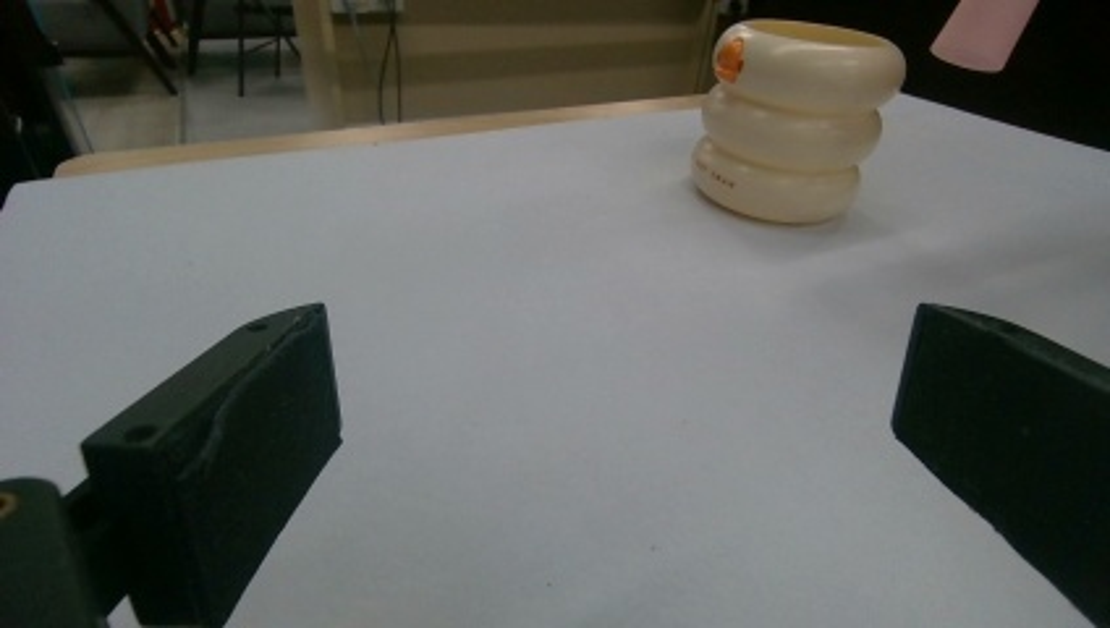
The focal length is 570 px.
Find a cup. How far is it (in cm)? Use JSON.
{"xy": [799, 119], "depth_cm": 30.1}
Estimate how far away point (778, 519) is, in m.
0.168
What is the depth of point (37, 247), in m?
0.257
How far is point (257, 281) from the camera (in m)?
0.248
